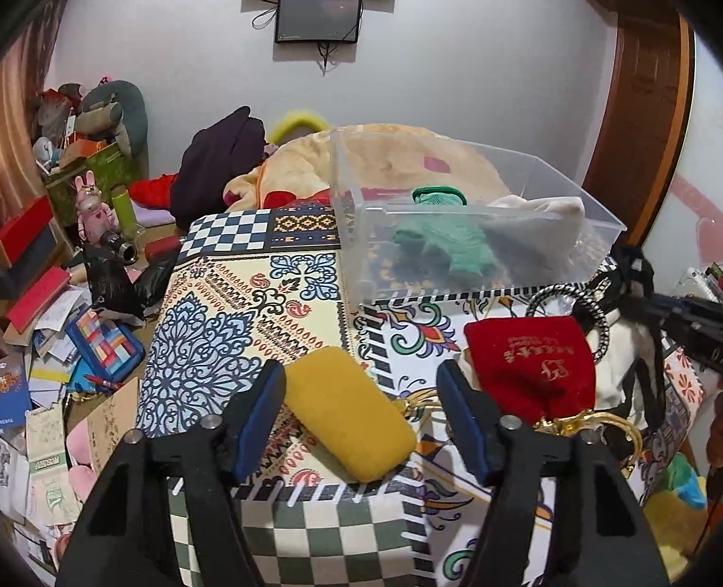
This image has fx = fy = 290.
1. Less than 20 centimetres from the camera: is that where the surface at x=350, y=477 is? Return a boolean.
True
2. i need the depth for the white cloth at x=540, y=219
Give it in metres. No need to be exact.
0.16
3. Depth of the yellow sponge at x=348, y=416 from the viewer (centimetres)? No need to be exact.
11
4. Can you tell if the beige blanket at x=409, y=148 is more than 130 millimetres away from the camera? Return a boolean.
True
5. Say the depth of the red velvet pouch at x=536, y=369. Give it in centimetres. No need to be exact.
11
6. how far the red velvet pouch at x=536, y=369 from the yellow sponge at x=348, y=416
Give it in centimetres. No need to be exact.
9
